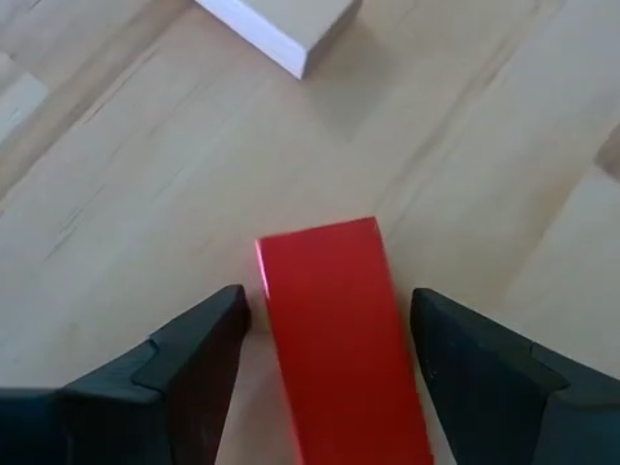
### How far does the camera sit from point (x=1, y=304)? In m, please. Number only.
0.099

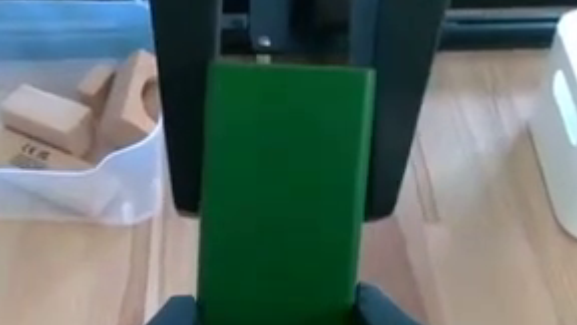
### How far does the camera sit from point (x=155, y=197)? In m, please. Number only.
0.422

